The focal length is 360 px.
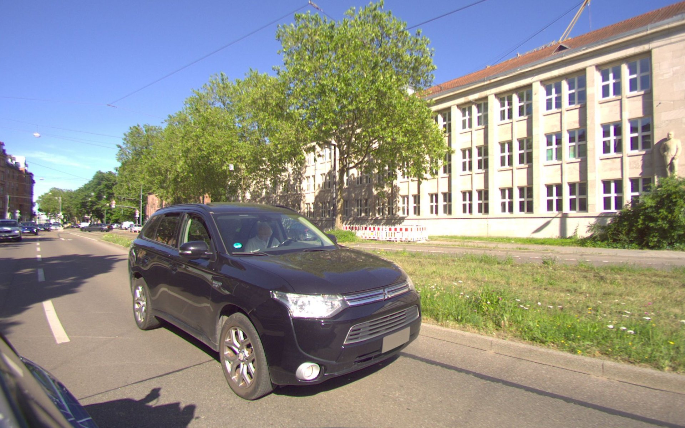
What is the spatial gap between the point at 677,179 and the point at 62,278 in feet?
79.3

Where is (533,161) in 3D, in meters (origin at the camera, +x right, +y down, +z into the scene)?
(17.21, -4.40, 31.14)

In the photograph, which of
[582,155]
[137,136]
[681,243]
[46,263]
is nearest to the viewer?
[46,263]

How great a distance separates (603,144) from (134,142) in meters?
70.8

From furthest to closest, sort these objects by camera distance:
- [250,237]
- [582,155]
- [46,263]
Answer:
1. [582,155]
2. [46,263]
3. [250,237]

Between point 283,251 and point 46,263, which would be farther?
point 46,263

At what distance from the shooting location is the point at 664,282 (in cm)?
853

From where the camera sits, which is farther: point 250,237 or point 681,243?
point 681,243

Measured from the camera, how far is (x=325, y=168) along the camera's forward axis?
4453 centimetres

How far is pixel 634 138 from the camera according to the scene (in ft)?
70.5

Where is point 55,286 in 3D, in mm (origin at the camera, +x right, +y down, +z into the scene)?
(-6990, 1766, 8826)

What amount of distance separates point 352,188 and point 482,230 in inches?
637

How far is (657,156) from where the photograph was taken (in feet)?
66.8

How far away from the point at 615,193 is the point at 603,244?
35.4 ft

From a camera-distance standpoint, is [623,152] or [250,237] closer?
[250,237]

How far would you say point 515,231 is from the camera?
26.2m

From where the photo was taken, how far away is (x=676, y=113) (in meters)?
19.8

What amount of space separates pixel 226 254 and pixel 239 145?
36.1 metres

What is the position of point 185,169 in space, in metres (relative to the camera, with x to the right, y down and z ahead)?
(-16.24, -4.50, 38.07)

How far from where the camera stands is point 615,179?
21997 mm

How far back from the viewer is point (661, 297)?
20.3 ft

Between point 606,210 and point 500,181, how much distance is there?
7086 mm

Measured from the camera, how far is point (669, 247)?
52.5ft
